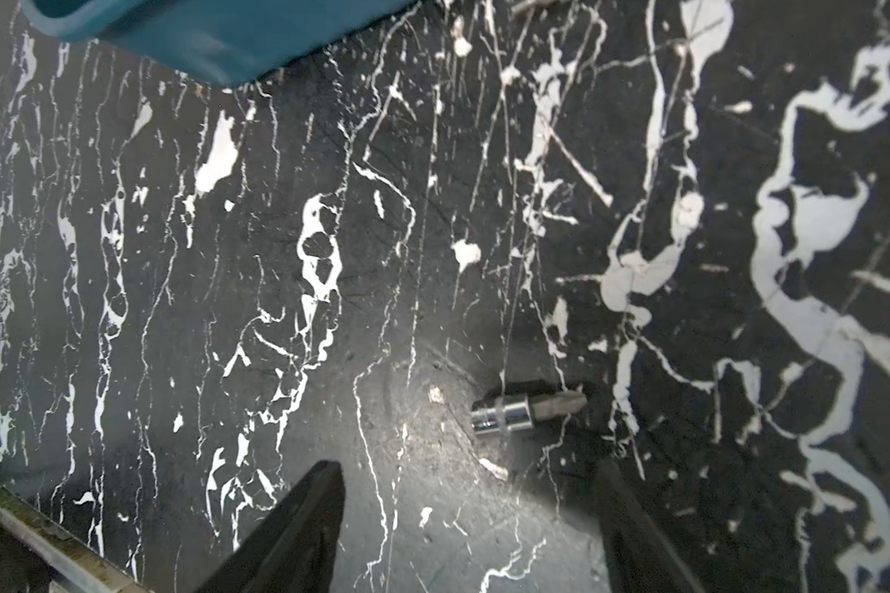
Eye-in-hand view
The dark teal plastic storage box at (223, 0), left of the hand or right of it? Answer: left
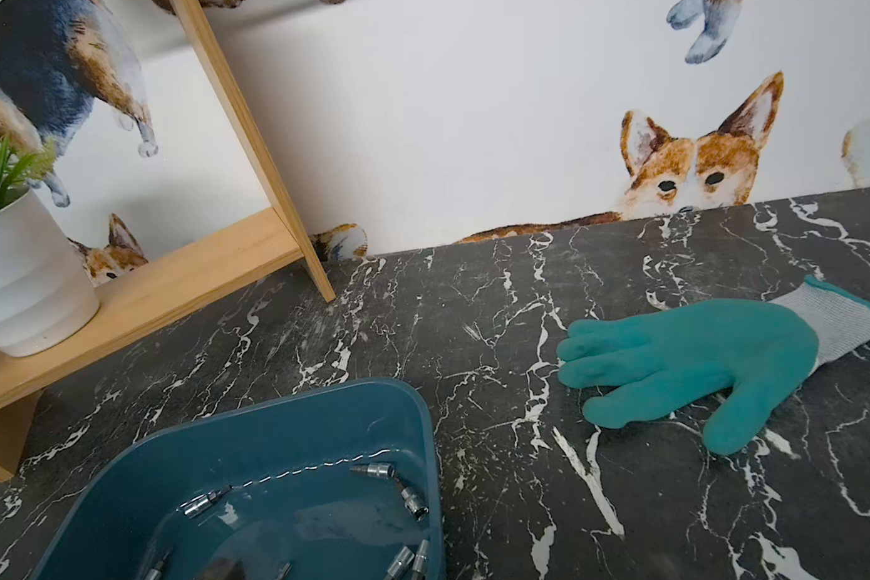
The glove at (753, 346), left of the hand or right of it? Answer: right
